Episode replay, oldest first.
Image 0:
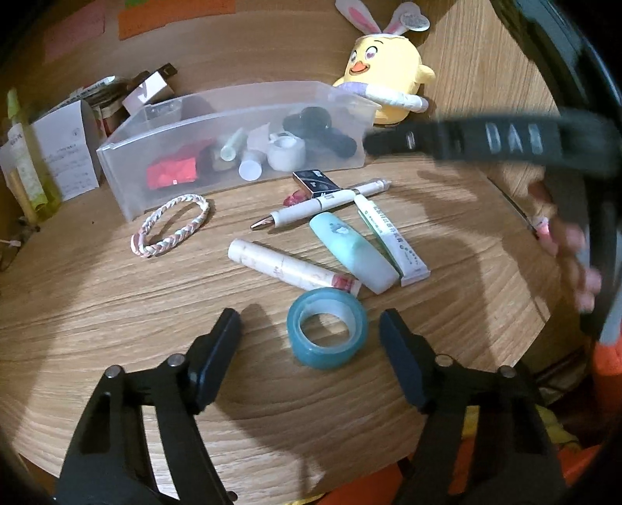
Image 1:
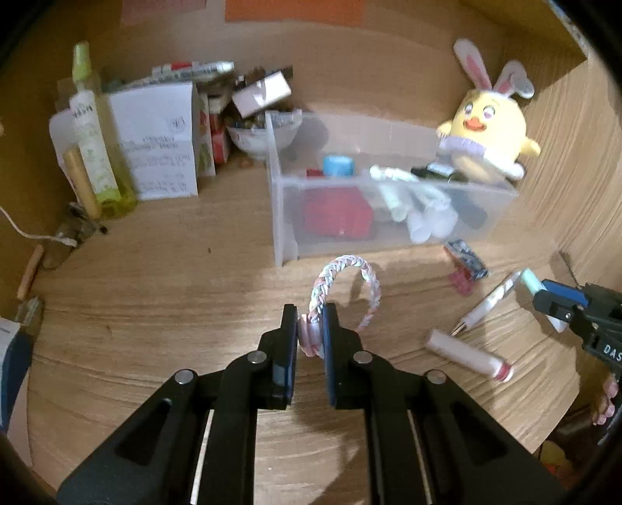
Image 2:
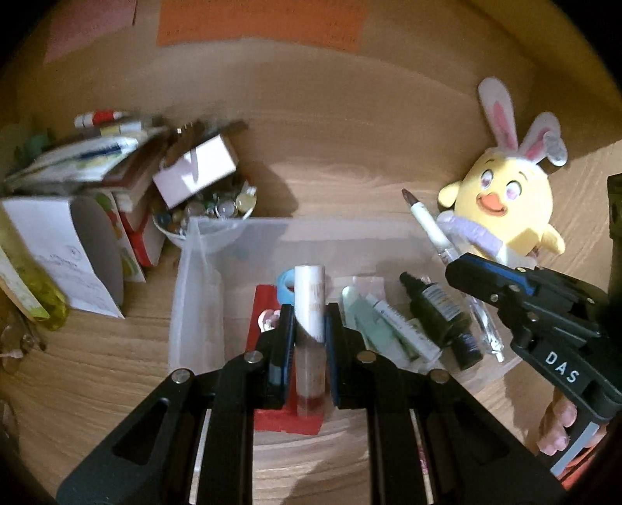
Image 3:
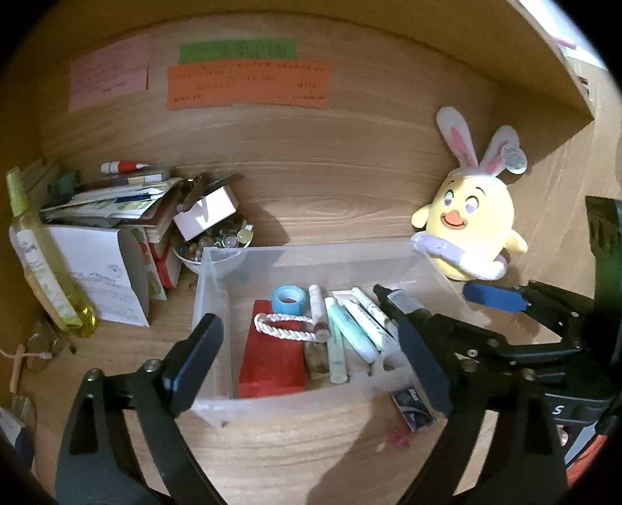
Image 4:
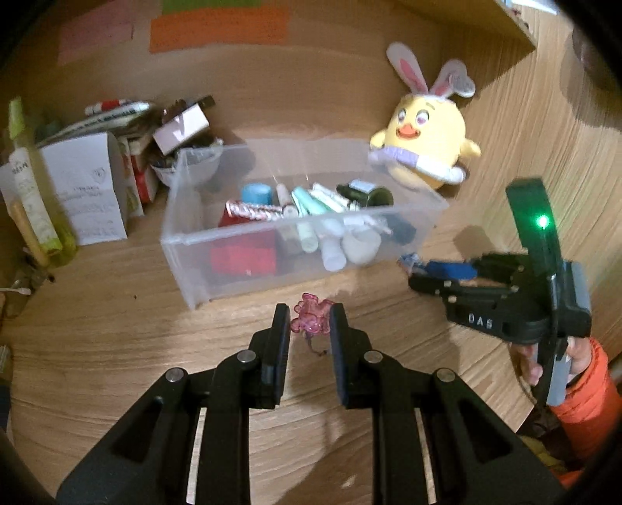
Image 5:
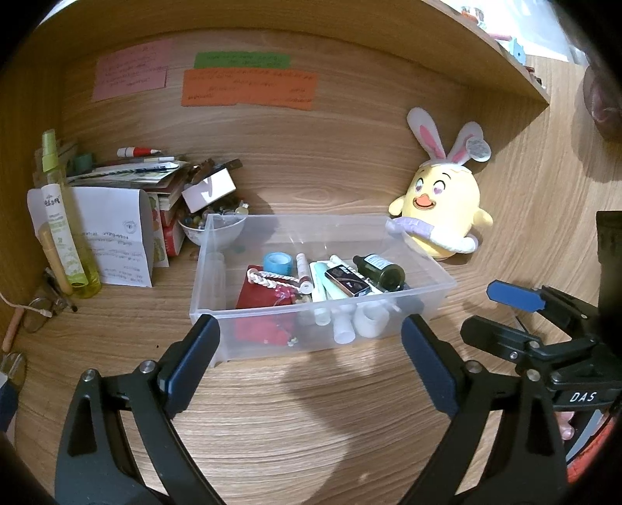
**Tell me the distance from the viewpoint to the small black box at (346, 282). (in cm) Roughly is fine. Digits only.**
26

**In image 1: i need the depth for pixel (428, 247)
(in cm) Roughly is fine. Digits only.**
22

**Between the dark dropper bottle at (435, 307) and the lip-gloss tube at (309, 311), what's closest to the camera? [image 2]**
lip-gloss tube

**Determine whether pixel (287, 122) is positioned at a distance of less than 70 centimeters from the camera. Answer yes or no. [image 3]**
yes

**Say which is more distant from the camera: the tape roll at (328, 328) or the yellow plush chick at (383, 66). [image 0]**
yellow plush chick

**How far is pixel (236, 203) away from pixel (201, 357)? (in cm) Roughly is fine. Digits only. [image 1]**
16

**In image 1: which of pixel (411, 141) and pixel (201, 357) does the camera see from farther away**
pixel (411, 141)

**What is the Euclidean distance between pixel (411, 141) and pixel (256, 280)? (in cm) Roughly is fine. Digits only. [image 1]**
27

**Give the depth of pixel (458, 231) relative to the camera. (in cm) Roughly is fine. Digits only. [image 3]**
29

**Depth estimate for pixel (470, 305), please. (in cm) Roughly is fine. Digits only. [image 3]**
30

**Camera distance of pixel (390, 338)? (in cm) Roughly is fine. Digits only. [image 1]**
15

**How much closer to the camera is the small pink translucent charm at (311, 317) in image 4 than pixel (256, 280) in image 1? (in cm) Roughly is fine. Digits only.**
5

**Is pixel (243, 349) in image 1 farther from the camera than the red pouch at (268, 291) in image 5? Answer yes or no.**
no

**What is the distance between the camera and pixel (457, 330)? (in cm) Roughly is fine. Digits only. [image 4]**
19

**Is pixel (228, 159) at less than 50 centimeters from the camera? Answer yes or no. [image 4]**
yes

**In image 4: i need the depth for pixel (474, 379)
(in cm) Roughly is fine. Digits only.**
15

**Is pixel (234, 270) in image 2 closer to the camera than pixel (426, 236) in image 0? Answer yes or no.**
no

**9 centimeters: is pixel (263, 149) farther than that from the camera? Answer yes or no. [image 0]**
yes

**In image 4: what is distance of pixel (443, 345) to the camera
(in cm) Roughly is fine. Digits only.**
18

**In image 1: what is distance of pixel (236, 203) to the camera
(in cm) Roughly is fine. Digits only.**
24

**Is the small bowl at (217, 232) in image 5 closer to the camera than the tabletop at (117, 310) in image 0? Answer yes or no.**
no

